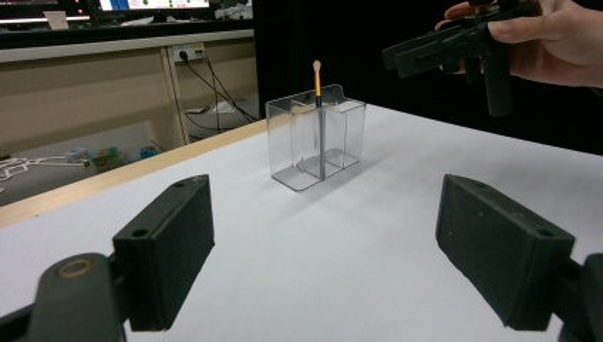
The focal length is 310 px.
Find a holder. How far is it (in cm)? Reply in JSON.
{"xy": [317, 140], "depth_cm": 36.7}
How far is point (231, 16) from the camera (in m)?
1.705
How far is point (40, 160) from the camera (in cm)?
184.4
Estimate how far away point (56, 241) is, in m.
0.307
